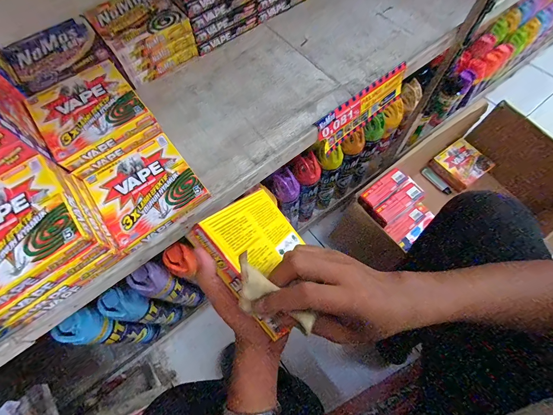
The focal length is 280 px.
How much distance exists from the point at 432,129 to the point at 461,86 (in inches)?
5.70

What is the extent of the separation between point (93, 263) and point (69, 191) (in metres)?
0.091

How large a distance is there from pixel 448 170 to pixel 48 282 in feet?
3.398

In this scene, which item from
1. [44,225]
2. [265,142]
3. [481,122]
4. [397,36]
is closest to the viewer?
[44,225]

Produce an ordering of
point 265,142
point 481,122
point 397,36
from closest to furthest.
point 265,142 → point 397,36 → point 481,122

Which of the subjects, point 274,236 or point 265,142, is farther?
point 265,142

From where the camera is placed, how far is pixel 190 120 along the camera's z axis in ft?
1.532

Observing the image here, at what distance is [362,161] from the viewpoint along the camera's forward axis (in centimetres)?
74.7

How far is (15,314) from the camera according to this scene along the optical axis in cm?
29.9

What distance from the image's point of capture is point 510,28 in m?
0.937

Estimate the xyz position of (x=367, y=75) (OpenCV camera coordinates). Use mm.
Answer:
(161, -234, 489)

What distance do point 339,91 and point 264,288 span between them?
1.262ft

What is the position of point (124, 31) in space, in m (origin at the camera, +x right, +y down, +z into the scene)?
(-0.248, -0.286, 0.448)

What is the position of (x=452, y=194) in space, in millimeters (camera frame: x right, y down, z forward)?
(586, -42, 913)

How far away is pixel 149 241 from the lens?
369mm

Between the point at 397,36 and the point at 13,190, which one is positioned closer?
the point at 13,190

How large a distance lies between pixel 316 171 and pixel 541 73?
49.67 inches

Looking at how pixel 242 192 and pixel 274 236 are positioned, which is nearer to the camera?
pixel 274 236

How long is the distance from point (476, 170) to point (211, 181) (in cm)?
89.0

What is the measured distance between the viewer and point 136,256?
372 millimetres

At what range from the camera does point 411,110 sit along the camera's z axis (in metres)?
0.699

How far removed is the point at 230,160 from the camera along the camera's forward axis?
0.431m

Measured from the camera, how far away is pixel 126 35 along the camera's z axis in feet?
1.460
